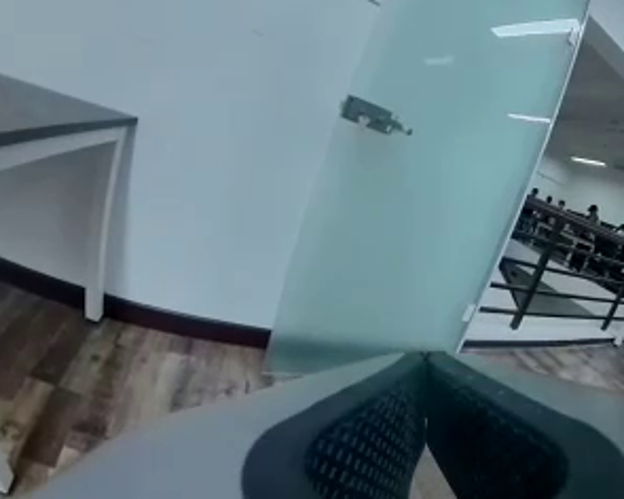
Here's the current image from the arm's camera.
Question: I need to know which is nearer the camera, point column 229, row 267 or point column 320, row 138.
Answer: point column 320, row 138

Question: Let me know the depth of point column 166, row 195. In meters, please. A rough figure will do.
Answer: 1.20

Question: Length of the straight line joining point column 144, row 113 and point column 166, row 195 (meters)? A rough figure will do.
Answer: 0.30

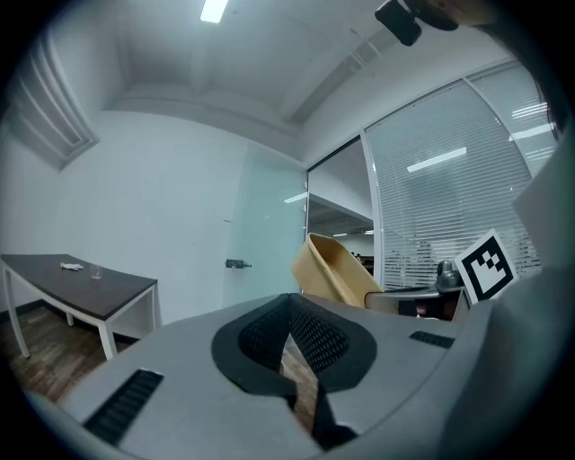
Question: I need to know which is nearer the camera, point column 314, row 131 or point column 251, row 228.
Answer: point column 251, row 228

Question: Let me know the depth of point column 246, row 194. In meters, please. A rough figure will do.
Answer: 1.49

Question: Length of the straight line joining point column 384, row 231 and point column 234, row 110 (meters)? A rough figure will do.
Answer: 2.63

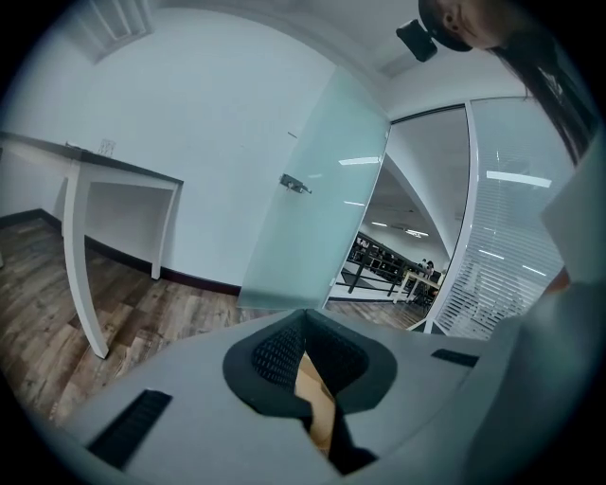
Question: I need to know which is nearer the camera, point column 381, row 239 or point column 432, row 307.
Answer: point column 432, row 307

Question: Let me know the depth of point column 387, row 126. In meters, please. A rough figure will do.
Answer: 1.36

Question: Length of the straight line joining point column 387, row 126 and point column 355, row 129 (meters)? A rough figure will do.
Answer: 0.64

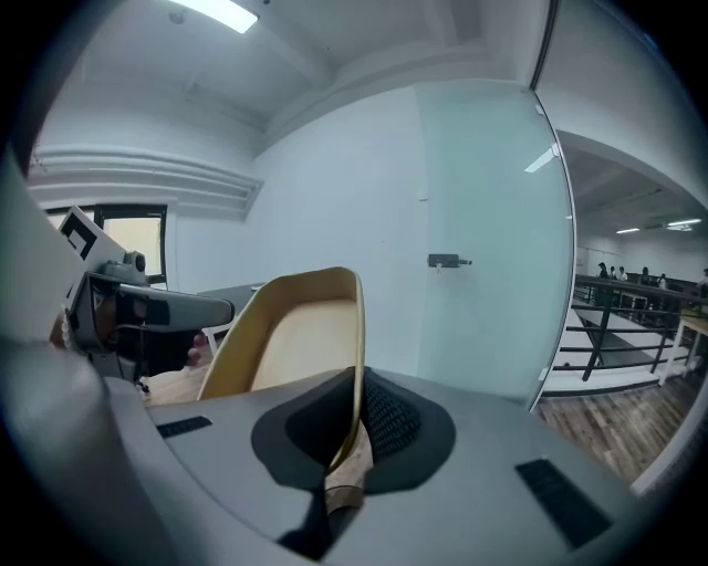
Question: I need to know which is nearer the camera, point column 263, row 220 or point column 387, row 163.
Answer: point column 387, row 163

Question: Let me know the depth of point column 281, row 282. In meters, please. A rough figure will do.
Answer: 0.18

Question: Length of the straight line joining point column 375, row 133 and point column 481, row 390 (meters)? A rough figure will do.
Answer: 2.14

